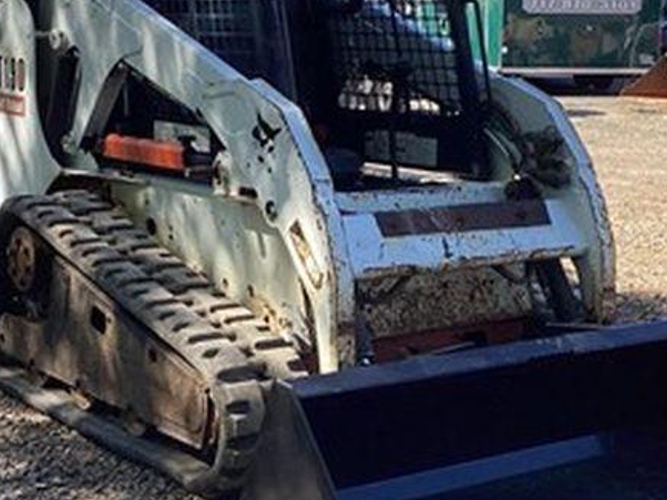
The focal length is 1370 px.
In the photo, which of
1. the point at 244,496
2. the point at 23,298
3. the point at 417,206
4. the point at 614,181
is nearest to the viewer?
the point at 244,496

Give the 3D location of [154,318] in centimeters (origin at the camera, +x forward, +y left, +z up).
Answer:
(453, 59, -22)

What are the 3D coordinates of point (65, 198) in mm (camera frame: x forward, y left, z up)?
(5522, 1077, 207)

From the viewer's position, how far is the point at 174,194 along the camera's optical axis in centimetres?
504

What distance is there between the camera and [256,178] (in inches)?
174

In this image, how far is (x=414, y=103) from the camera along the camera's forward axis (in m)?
5.43

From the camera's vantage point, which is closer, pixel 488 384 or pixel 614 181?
pixel 488 384

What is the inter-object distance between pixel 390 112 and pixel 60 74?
139cm

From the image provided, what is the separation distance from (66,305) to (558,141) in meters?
1.94

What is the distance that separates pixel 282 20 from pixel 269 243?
86cm

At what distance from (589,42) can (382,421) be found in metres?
18.4

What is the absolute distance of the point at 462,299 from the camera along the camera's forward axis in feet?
15.9

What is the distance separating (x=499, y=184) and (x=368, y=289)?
73cm

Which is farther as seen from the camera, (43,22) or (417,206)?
(43,22)

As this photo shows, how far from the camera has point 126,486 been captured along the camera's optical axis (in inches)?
183

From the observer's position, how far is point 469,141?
522 centimetres

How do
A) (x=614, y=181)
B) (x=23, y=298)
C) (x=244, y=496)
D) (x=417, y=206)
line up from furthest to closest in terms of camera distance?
(x=614, y=181) → (x=23, y=298) → (x=417, y=206) → (x=244, y=496)

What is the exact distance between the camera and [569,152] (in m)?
4.94

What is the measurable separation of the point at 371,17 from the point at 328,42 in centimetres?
22

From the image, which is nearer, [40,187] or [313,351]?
[313,351]

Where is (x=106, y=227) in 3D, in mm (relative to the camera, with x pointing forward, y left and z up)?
(5236, 864, 85)

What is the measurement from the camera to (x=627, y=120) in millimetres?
17623

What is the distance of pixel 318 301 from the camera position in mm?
4203
